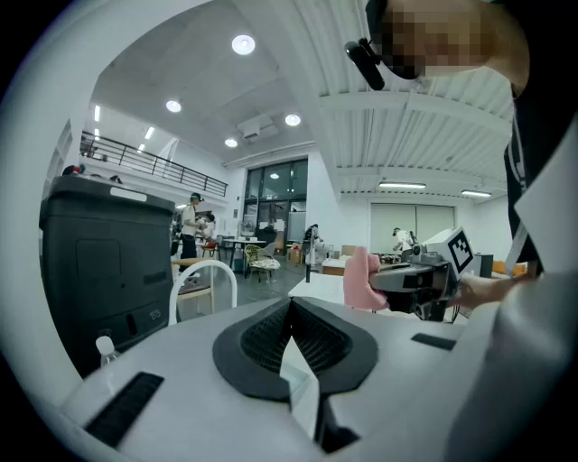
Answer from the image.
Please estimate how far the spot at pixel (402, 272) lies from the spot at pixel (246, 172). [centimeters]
About 844cm, straight-line.

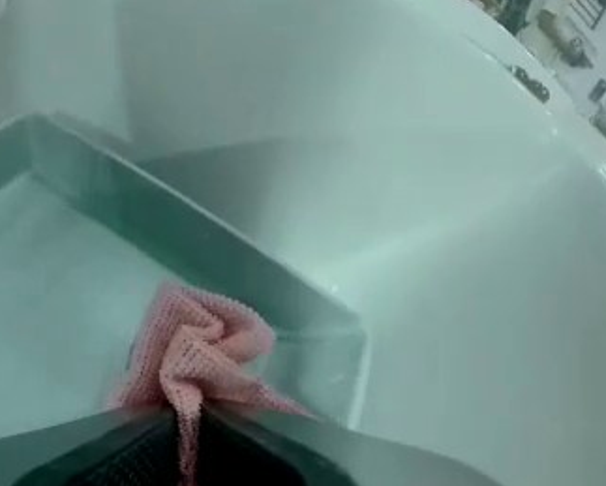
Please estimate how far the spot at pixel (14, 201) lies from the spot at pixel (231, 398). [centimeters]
About 14cm, straight-line.

